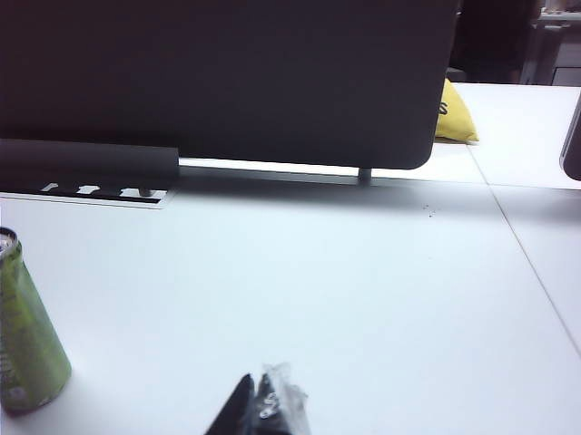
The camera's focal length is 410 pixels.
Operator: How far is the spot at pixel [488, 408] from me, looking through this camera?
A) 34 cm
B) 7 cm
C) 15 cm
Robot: A
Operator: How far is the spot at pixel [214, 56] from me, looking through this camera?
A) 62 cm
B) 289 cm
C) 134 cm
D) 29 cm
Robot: A
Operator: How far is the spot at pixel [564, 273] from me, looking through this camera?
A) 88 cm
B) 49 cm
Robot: B
